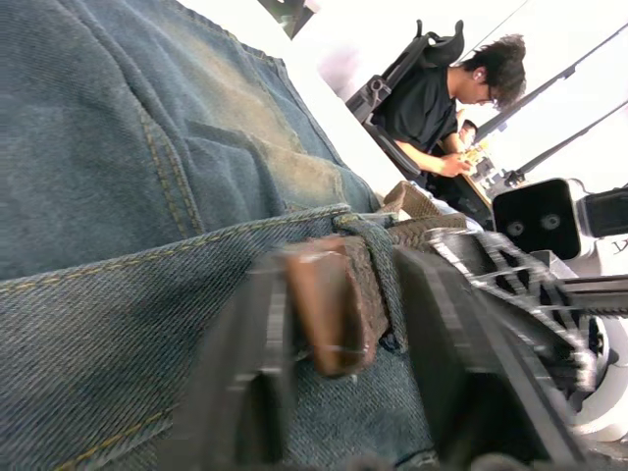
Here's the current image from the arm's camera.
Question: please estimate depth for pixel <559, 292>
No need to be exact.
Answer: Somewhere near 13 centimeters.

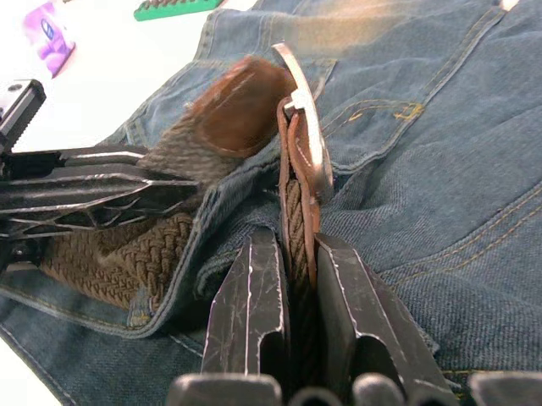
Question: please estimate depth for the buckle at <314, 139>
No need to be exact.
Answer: Somewhere near 9 centimeters.

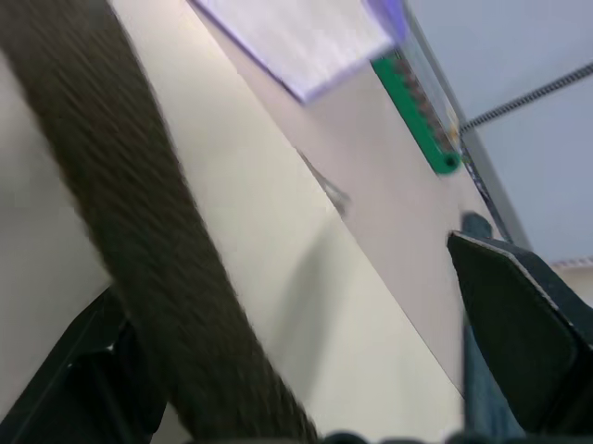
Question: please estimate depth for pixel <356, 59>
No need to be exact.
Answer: Somewhere near 16 centimeters.

